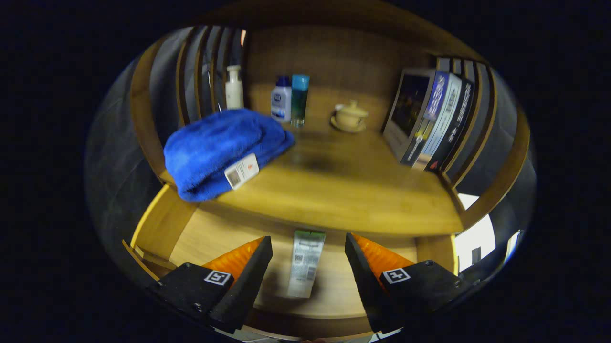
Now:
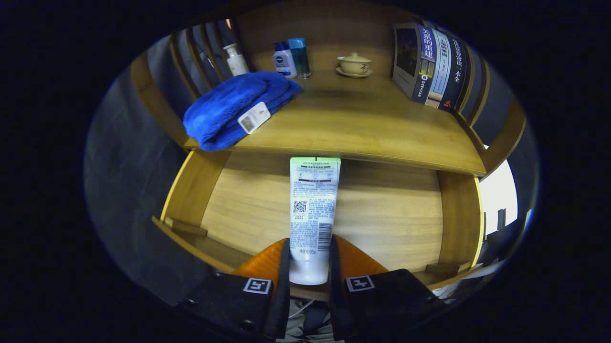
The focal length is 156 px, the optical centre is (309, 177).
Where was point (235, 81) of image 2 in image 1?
[228, 117]
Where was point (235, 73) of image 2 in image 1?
[229, 104]
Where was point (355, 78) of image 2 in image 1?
[348, 133]
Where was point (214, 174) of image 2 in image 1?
[187, 213]
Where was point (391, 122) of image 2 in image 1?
[379, 192]
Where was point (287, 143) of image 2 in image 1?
[273, 209]
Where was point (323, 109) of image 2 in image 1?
[314, 171]
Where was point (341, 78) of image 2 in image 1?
[333, 131]
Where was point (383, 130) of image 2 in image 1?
[371, 202]
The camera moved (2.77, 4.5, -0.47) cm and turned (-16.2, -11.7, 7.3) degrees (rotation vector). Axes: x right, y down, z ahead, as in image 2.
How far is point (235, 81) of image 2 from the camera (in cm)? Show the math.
In image 1: (228, 117)
Lens distortion: too large to triangulate
Estimated depth ≈ 21.1 cm
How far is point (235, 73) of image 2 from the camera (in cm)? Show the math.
In image 1: (229, 104)
Lens distortion: too large to triangulate
Estimated depth ≈ 28.9 cm
